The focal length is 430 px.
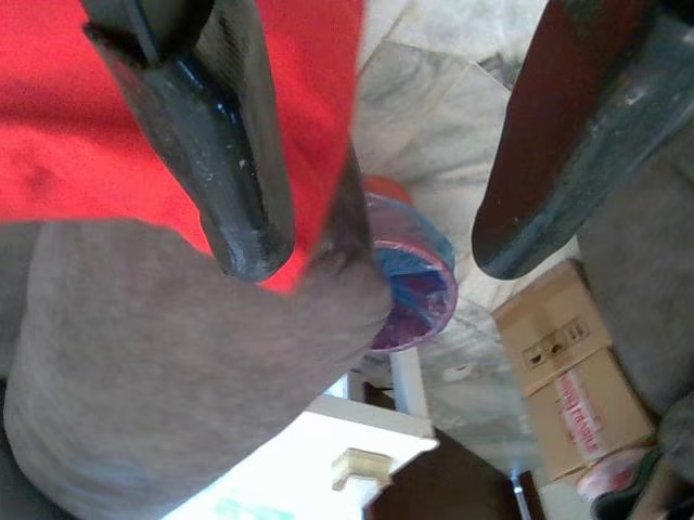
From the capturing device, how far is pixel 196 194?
67mm

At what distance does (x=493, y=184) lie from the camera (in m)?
0.099

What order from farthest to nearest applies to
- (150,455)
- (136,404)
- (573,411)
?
(573,411)
(150,455)
(136,404)

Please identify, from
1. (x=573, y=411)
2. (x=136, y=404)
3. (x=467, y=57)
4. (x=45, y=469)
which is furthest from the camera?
(x=573, y=411)

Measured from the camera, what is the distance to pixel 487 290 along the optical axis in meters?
1.083

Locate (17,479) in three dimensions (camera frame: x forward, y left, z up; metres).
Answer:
(0.550, 0.429, -0.276)

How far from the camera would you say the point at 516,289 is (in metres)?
1.080

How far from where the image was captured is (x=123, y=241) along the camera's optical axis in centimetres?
28.0

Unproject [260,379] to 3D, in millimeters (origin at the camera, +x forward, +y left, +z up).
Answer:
(332, 69, -88)

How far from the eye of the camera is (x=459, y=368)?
131.1 centimetres

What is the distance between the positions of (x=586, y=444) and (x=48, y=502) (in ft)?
2.920

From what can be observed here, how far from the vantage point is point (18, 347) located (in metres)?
0.449

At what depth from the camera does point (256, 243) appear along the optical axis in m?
0.080

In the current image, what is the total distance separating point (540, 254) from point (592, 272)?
766 millimetres

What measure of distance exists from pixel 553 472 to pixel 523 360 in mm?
243

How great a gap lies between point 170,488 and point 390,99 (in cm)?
68.5

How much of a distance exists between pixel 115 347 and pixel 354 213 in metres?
0.213

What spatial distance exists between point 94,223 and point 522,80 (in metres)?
0.286

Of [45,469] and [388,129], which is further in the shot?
[388,129]

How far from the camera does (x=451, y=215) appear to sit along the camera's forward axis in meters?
0.930

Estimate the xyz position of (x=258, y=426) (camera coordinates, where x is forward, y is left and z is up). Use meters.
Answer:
(0.385, 0.082, -0.145)

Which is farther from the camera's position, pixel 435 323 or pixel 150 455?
pixel 435 323

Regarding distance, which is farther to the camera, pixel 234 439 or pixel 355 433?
pixel 355 433
